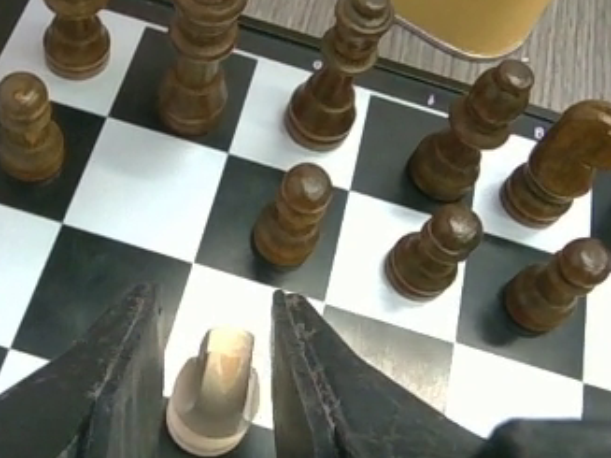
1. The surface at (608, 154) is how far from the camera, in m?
Seen from the camera, the surface at (608, 154) lies at a depth of 0.188 m.
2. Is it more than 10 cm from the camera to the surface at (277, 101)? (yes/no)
Yes
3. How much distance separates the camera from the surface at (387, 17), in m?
In camera coordinates, the surface at (387, 17) has a depth of 0.173 m.
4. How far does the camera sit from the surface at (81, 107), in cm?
The estimated depth of the surface at (81, 107) from the camera is 19.8 cm.
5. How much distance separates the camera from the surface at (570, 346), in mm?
Looking through the camera, the surface at (570, 346) is about 199 mm away.
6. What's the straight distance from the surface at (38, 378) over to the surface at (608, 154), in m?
distance from the surface at (38, 378) to the surface at (608, 154) is roughly 0.140 m
